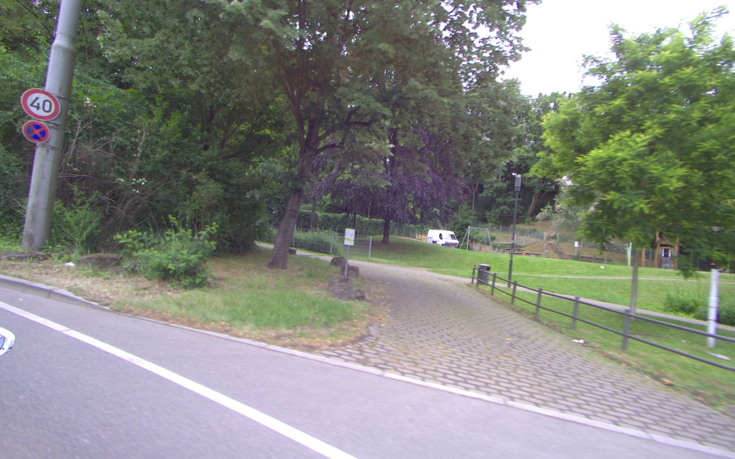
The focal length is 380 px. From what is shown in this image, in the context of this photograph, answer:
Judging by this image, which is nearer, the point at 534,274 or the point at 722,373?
the point at 722,373

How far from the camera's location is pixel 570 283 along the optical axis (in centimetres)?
1969

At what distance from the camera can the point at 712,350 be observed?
711 cm

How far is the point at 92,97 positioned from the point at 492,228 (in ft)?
165

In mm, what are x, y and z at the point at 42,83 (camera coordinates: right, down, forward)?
(-8683, -3988, 10033)

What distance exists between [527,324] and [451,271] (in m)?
13.2

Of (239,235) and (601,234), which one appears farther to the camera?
(239,235)

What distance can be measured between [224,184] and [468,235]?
149ft

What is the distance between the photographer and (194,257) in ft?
23.2

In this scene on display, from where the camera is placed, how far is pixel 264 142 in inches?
620

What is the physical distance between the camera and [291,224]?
1141 centimetres

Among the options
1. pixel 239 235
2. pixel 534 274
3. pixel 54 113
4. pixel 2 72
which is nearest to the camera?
pixel 54 113

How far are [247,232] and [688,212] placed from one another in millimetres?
12923

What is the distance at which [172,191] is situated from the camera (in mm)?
12114

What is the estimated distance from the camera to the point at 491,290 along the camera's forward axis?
13.8 metres

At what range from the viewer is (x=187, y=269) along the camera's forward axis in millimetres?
6858

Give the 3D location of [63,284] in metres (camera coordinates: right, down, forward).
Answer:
(-4.79, 0.67, 5.92)

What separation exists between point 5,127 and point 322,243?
1505 cm

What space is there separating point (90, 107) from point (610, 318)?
1455cm

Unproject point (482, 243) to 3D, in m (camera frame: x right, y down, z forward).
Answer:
(15.32, 0.41, 50.83)

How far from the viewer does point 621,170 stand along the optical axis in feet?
26.3

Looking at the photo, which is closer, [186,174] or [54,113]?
[54,113]

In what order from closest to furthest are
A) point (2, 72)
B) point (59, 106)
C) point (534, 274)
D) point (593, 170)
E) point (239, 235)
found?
point (59, 106), point (593, 170), point (2, 72), point (239, 235), point (534, 274)
